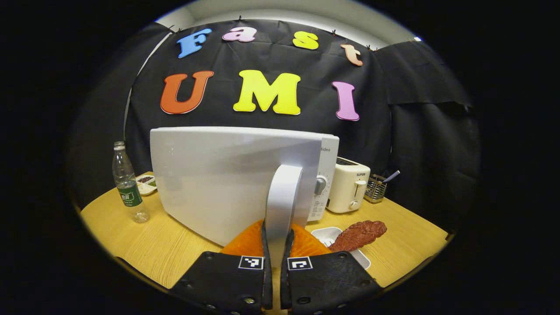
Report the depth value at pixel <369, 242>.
Around 6.5 inches.

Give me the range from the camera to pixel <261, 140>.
Around 4.7 inches.

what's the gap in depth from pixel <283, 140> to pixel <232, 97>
Around 19.8 inches.

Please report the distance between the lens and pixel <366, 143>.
Around 29.0 inches.

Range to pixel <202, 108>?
Around 23.1 inches.

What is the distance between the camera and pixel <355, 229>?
Around 7.8 inches.

